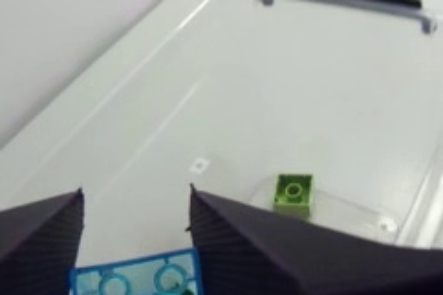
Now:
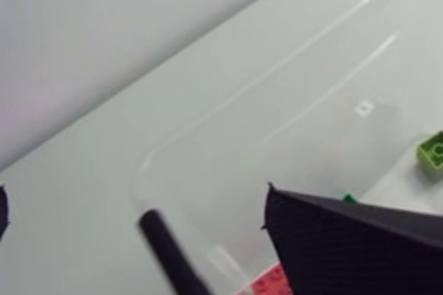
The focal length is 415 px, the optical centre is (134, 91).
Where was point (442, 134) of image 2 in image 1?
[283, 175]
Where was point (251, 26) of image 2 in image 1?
[77, 101]
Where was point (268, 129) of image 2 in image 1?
hidden
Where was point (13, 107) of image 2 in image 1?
out of view
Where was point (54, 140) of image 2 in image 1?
out of view
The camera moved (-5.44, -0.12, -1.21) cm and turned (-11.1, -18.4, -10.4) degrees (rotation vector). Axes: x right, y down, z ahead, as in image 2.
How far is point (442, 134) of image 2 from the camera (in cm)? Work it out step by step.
Same point in image 1: (283, 175)
Lens distortion: too large to triangulate
Depth ≈ 29.4 cm
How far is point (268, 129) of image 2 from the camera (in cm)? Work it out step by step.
Same point in image 1: hidden, so can't triangulate
Depth ≈ 24.8 cm
